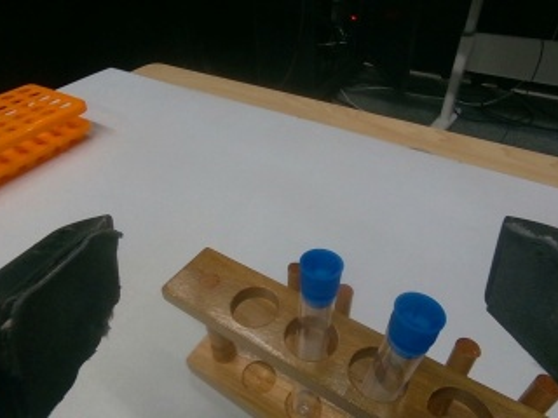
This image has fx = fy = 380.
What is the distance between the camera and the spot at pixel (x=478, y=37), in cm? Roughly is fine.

I'd say 150 cm.

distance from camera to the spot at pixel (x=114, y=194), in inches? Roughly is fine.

Somewhere near 15 in.

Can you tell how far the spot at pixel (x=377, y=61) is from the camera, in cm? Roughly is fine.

199 cm from the camera.

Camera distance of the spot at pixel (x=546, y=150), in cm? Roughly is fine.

Roughly 155 cm.

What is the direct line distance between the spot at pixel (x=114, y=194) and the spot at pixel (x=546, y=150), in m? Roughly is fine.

It's about 1.71 m.

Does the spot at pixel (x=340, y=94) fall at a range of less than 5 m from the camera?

yes

